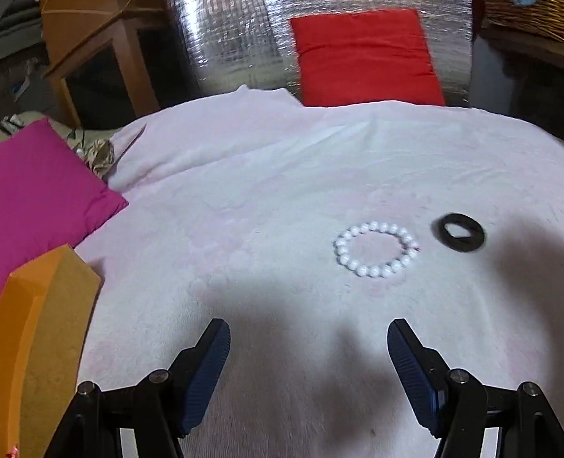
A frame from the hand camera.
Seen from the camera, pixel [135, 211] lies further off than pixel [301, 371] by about 23.4 centimetres.
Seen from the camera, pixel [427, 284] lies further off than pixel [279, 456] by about 6.2 centimetres.
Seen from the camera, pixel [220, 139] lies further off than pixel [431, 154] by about 15.8 centimetres.
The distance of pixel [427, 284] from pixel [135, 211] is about 41.3 centimetres.
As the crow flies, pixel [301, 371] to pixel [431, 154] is 31.7 centimetres.
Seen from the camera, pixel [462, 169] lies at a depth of 27.6 centimetres.
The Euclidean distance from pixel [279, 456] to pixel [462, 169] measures 34.9 centimetres.
